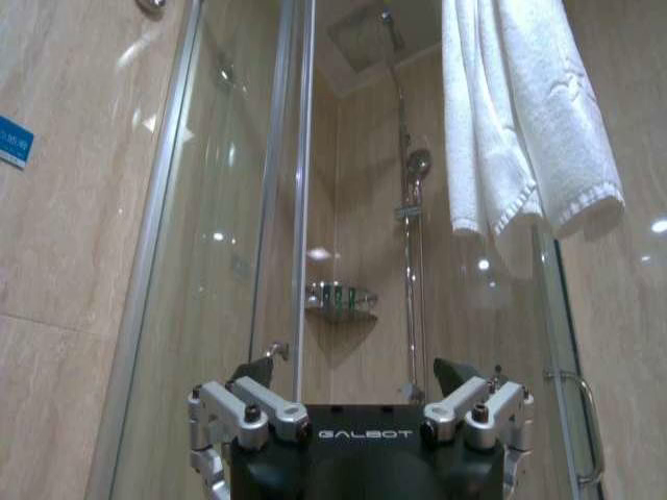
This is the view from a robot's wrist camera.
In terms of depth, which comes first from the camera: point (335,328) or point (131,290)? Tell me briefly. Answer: Between point (335,328) and point (131,290), the one more in the foreground is point (131,290).
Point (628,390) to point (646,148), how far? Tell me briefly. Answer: Measured point to point, point (628,390) and point (646,148) are 55.4 cm apart.
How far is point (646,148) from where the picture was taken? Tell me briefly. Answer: From the viewpoint of this photo, point (646,148) is 103.4 cm away.
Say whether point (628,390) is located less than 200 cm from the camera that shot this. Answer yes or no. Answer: Yes
